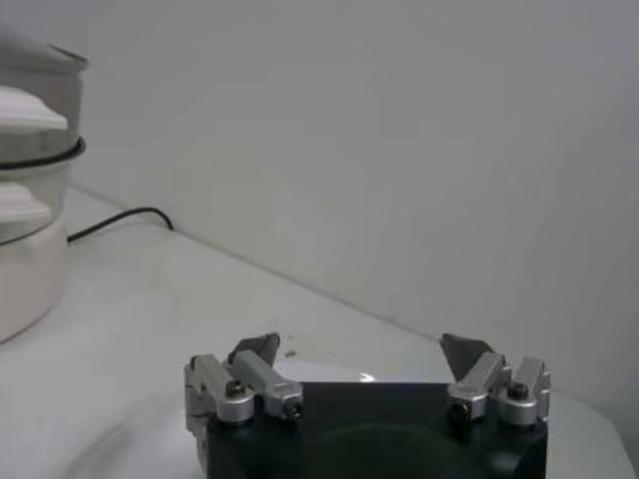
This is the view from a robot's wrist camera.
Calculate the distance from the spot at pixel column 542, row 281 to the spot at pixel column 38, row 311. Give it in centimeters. 48.8cm.
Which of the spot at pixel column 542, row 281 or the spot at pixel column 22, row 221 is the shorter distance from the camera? The spot at pixel column 22, row 221.
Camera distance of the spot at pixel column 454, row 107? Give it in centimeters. 46.0cm.
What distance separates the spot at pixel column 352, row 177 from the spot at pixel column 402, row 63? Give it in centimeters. 14.2cm.
